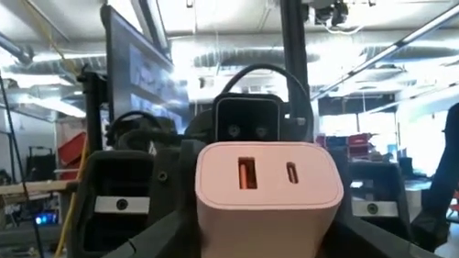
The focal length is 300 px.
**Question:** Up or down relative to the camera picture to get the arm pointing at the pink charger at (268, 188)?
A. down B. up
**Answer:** B.

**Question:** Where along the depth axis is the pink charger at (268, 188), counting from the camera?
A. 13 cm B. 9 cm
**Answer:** B.

